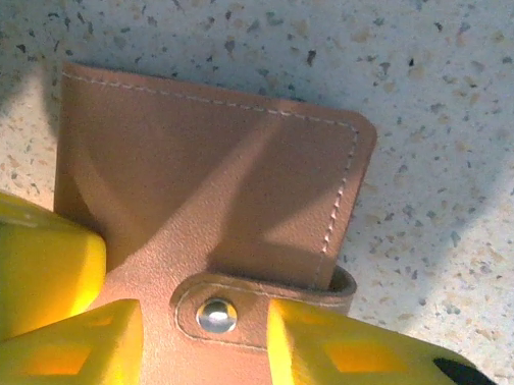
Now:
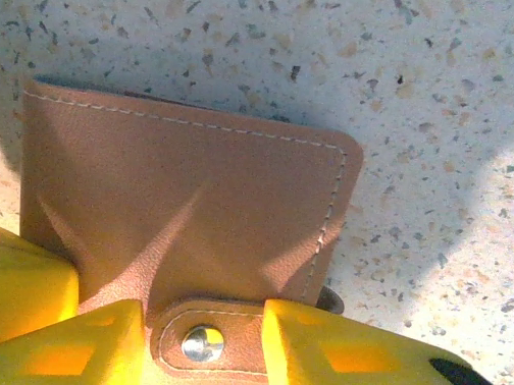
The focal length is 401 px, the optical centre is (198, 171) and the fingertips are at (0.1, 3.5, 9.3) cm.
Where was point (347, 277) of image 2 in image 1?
[362, 254]
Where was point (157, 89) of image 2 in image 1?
[183, 73]
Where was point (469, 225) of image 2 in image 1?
[481, 204]
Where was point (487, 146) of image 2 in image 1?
[498, 126]
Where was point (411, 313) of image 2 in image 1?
[425, 291]
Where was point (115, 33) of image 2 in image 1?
[145, 22]
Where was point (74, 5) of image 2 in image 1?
out of view
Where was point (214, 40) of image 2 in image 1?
[236, 27]
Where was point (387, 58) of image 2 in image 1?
[398, 42]
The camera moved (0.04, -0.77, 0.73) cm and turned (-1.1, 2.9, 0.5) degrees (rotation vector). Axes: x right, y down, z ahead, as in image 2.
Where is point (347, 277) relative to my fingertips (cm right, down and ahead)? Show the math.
Match in image 1: (362, 254)
Lens distortion: small
With the camera's turn undone = (362, 254) rotated by (1.1, -2.9, -0.5) degrees = (339, 243)
Disparity in y = 243 - 277 = -34 px
Pixels from centre = 243 - 171 = 72 px
Depth = (focal length * move down - pixels from centre * move ahead) / disparity = (401 * (-0.77) - 72 * 0.73) / (-34) = (-308.77 - 52.56) / (-34) = -361.33 / (-34) = 10.6 cm
Right of the camera = (x - centre x) * depth / focal length = (347 - 198) * 10.6 / 401 = 3.9 cm
Down from the camera = (y - centre y) * depth / focal length = (277 - 171) * 10.6 / 401 = 2.8 cm
From the fingertips = (right, down, depth) - fingertips = (3.9, 2.8, 10.6) - (0.1, 3.5, 9.3) = (3.8, -0.7, 1.3) cm
Would the fingertips close on that exact spot? maybe
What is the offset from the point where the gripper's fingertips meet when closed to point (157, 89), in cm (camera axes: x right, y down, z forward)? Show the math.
Match in image 1: (183, 73)
Lens distortion: small
With the camera's turn undone = (183, 73) rotated by (1.1, -2.9, -0.5) degrees = (162, 65)
Disparity in y = 65 - 89 = -24 px
Pixels from centre = 65 - 171 = -106 px
Depth = (focal length * move down - pixels from centre * move ahead) / disparity = (401 * (-0.77) - (-106) * 0.73) / (-24) = (-308.77 - (-77.38)) / (-24) = -231.39 / (-24) = 9.6 cm
Right of the camera = (x - centre x) * depth / focal length = (157 - 198) * 9.6 / 401 = -1.0 cm
Down from the camera = (y - centre y) * depth / focal length = (89 - 171) * 9.6 / 401 = -2.0 cm
From the fingertips = (right, down, depth) - fingertips = (-1.0, -2.0, 9.6) - (0.1, 3.5, 9.3) = (-1.1, -5.5, 0.3) cm
Would the fingertips close on that exact spot? no
